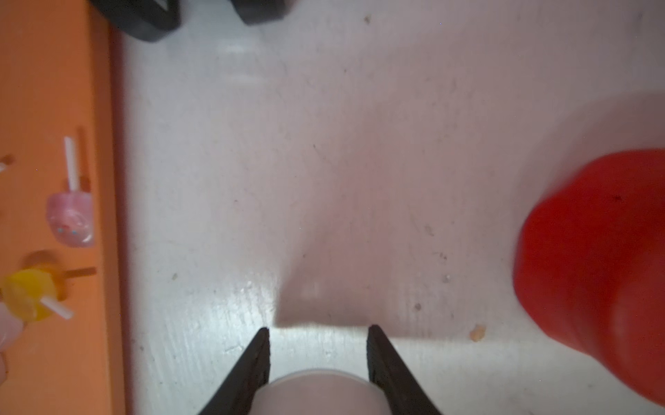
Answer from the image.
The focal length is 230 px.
If the gripper has to avoid the orange tray located at <63, 360>, which way should it move vertically in the image, up or down?
(A) down
(B) up
Answer: B
Moving the orange tray located at <63, 360> toward the pink lollipop: up or down, as seen in the picture?
(A) down
(B) up
Answer: B
Left or right: which lateral move takes the gripper toward the pink lollipop?
(A) right
(B) left
Answer: B
gripper close to the orange tray located at <63, 360>: should it move right or left to back off?
(A) left
(B) right
Answer: B
